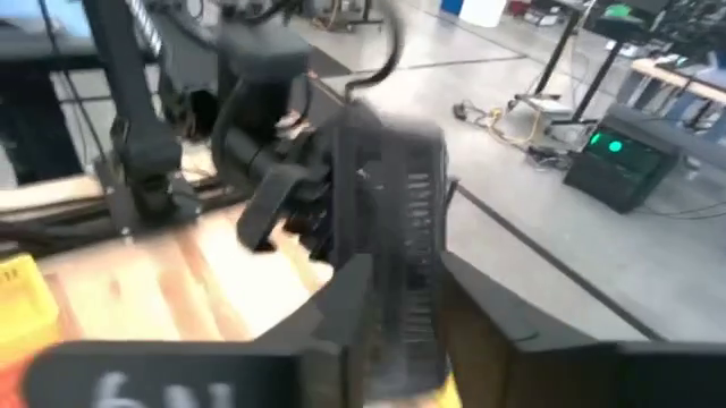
(1) need distance point 622,294 to point 524,319
Report lengths in inches. Just the number.
Solution: 91.5
(2) What distance is there between point 403,134 and point 665,127? Report lengths in inches. Just the number.
Solution: 124.5
(3) How much farther from the viewer is point 385,257 than point 524,319? Report lengths in inches. Just the number.
Solution: 3.8
